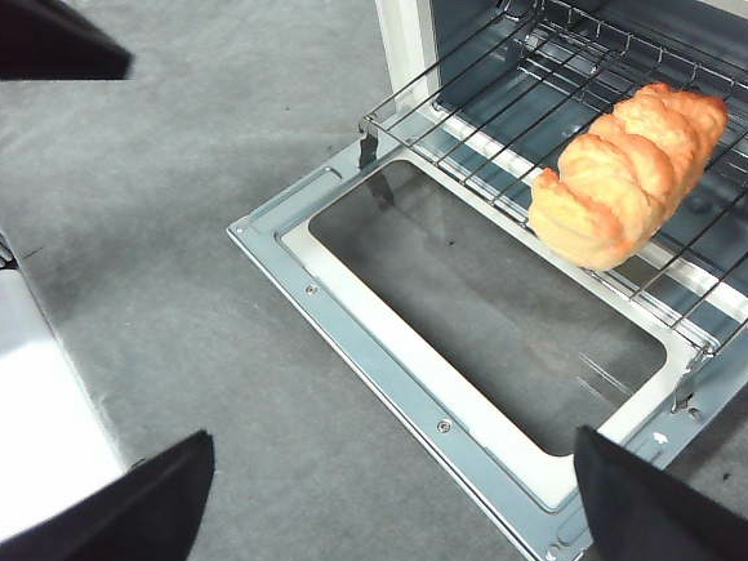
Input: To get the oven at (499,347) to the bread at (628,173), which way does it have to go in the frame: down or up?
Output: Up.
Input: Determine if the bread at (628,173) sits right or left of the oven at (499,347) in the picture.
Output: Right.
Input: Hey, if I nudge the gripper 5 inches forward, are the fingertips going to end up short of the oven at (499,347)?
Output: Yes.
